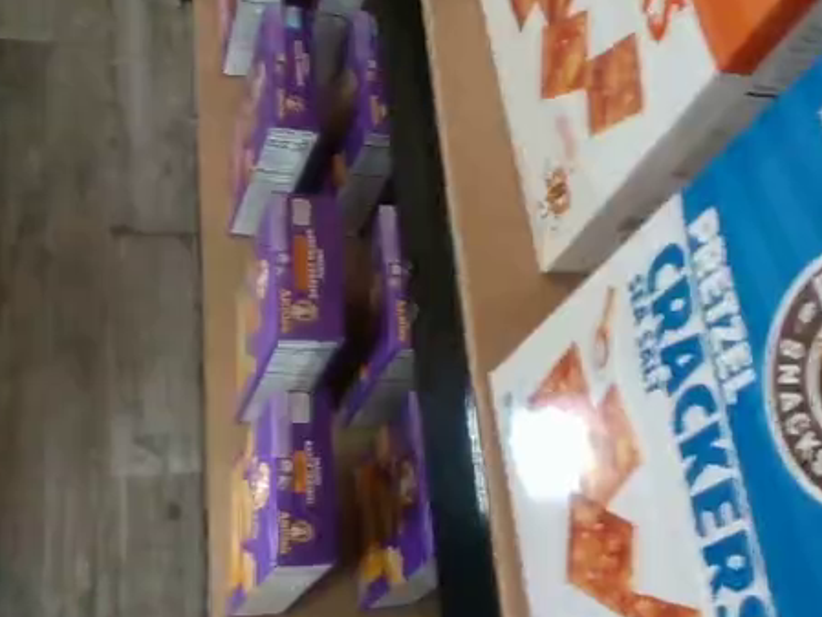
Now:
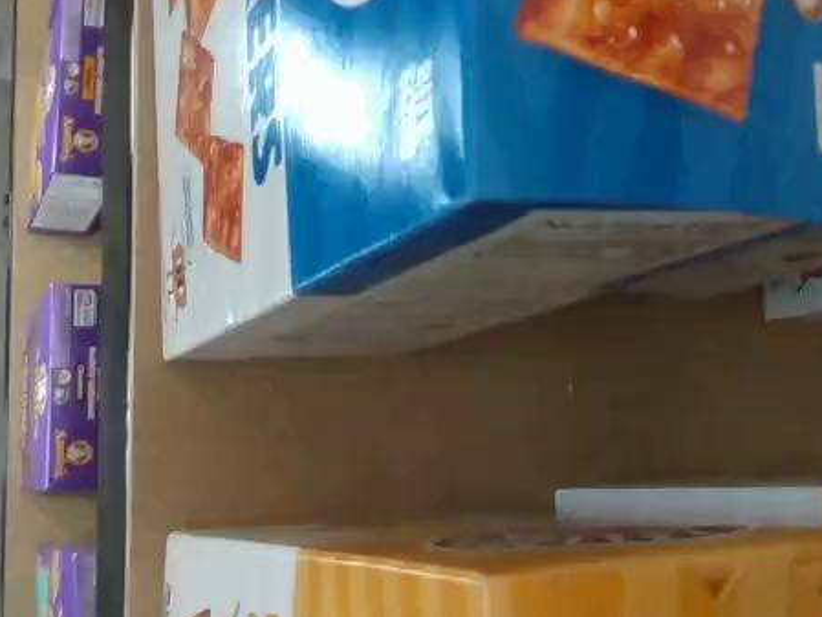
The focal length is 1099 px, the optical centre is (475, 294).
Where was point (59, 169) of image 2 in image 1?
[283, 564]
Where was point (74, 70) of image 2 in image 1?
[290, 469]
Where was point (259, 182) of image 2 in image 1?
out of view
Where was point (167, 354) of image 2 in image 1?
out of view
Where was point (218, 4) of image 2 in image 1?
[636, 480]
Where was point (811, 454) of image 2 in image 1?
out of view
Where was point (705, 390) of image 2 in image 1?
out of view
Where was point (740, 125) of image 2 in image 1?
out of view
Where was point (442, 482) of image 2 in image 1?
out of view
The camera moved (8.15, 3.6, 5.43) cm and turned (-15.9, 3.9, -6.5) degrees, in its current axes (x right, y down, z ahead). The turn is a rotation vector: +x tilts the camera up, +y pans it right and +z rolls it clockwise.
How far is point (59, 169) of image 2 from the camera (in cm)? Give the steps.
Same point in image 1: (283, 564)
Lens distortion: small
Corrected for the turn = (283, 564) rotated by (15.9, -3.9, 6.5) degrees = (199, 229)
Parallax in x = 199 - 59 = 140 px
Pixels from centre = 199 - 475 = -276 px
Depth = (focal length × move right - pixels from centre × move ahead) / parallax = (1099 × 8.15 - (-276) × 5.43) / 140 = (8956.85 - (-1498.68)) / 140 = 10455.53 / 140 = 74.7 cm
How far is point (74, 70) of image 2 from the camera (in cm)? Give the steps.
Same point in image 1: (290, 469)
Lens distortion: small
Corrected for the turn = (290, 469) rotated by (15.9, -3.9, 6.5) degrees = (211, 136)
Parallax in x = 211 - 74 = 137 px
Pixels from centre = 211 - 475 = -264 px
Depth = (focal length × move right - pixels from centre × move ahead) / parallax = (1099 × 8.15 - (-264) × 5.43) / 137 = (8956.85 - (-1433.52)) / 137 = 10390.37 / 137 = 75.8 cm
